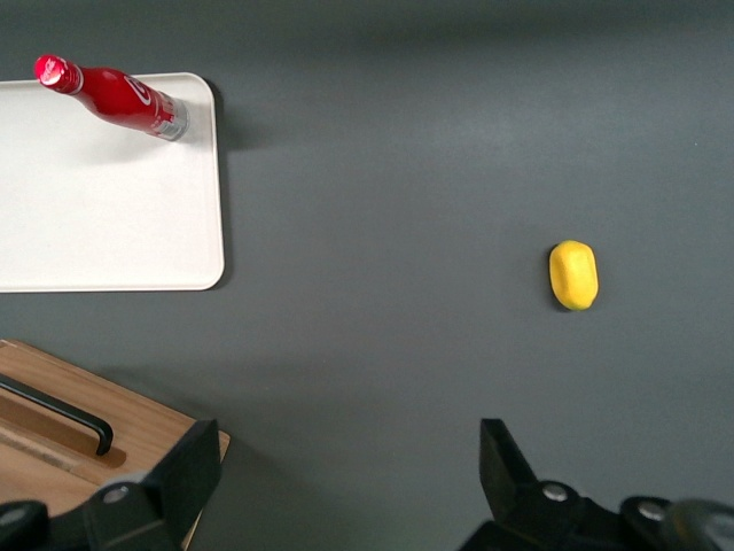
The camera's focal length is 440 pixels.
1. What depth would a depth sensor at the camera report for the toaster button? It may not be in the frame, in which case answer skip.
skip
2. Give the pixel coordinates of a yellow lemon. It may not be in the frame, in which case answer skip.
(574, 276)
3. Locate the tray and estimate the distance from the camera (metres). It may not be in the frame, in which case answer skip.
(102, 217), 0.556 meters
